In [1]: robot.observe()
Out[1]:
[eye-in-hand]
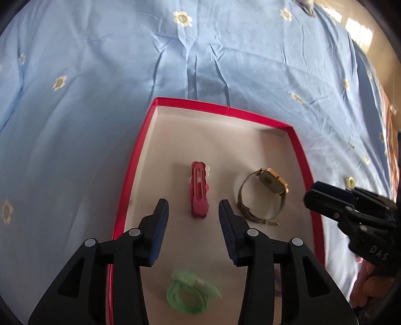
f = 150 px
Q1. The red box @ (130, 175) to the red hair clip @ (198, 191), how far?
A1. 6.5 cm

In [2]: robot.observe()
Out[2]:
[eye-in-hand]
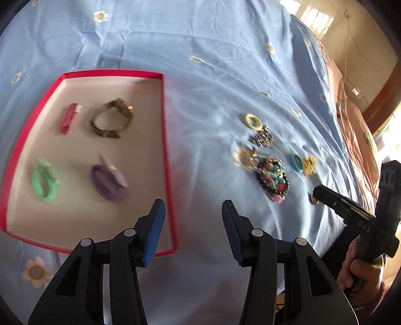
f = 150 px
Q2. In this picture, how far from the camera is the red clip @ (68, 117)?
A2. 16.3 cm

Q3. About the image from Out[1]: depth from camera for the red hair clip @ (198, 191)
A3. 14.5 cm

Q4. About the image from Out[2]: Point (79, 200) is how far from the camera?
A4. 13.1 cm

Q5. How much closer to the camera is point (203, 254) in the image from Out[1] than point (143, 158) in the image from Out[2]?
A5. 5.6 cm

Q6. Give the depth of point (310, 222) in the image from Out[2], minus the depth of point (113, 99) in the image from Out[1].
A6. -4.7 cm

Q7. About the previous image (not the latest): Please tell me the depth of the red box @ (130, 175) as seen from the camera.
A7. 12.7 cm

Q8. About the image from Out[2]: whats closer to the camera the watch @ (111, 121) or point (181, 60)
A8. the watch @ (111, 121)

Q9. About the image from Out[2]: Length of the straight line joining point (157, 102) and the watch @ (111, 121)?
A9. 7.9 cm

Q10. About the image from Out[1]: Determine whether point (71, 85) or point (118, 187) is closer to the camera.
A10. point (118, 187)

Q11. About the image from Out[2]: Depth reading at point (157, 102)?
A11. 23.1 cm

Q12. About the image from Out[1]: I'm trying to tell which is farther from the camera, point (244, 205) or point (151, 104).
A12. point (151, 104)

